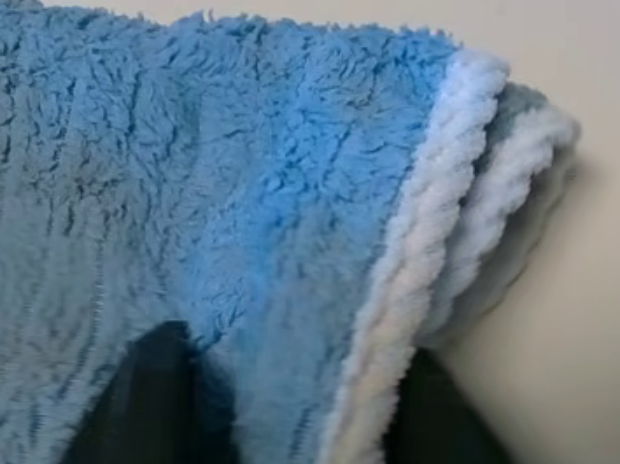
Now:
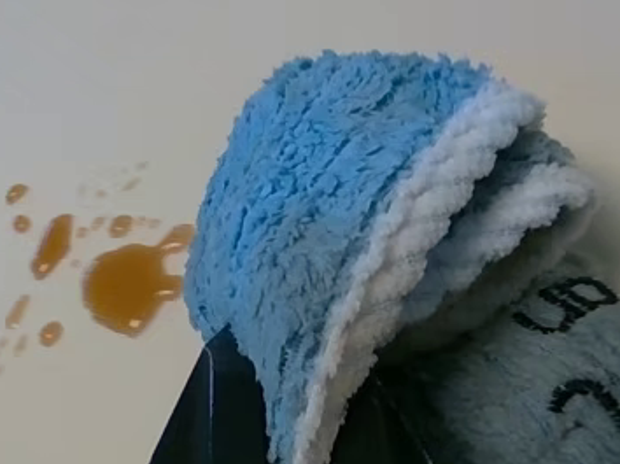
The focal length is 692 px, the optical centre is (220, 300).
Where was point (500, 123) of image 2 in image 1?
moved
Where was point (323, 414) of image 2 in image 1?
moved
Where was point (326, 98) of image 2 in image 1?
moved
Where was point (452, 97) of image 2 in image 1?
moved
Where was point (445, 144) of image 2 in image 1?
moved
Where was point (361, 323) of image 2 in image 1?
moved
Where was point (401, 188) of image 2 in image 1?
moved
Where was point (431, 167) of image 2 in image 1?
moved
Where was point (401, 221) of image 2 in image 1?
moved
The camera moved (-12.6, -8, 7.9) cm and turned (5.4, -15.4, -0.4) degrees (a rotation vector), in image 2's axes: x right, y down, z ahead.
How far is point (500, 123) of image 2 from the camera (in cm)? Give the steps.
Same point in image 1: it moved, so can't triangulate
Estimated depth ≈ 10.0 cm
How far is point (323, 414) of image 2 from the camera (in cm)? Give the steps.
Same point in image 1: it moved, so can't triangulate
Estimated depth ≈ 8.7 cm
